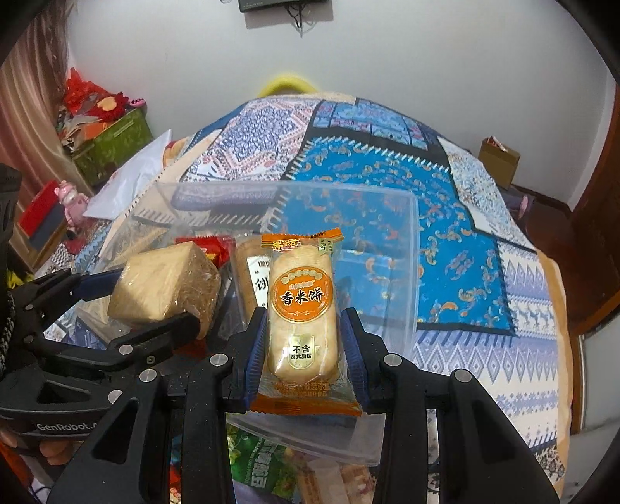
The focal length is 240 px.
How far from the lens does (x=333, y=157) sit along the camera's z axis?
0.976 feet

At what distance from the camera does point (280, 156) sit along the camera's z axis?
31.7cm

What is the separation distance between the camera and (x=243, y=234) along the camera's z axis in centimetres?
24.5

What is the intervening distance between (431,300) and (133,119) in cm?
173.3

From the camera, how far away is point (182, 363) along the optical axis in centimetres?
15.8

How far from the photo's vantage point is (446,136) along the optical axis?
3.267 ft

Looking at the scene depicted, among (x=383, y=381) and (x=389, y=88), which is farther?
(x=389, y=88)

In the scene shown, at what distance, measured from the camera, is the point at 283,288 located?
0.118 meters

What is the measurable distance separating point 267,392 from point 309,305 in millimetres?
47

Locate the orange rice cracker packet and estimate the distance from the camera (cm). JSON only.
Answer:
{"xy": [300, 302], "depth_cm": 11.2}

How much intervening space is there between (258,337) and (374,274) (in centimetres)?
13.3

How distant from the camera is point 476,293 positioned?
17.2 centimetres

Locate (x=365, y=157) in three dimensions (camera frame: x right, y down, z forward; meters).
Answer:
(0.084, -0.136, 0.298)

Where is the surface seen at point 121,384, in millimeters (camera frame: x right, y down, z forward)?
(-69, 48, 62)

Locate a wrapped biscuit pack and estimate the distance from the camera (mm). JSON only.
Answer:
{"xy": [252, 278], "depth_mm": 166}

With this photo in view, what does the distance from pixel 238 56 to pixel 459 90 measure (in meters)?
1.111

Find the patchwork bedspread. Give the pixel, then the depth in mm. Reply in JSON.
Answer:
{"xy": [484, 248], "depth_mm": 200}

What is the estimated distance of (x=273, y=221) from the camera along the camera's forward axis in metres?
0.248

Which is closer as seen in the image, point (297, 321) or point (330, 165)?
point (297, 321)

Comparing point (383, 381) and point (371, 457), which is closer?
point (383, 381)
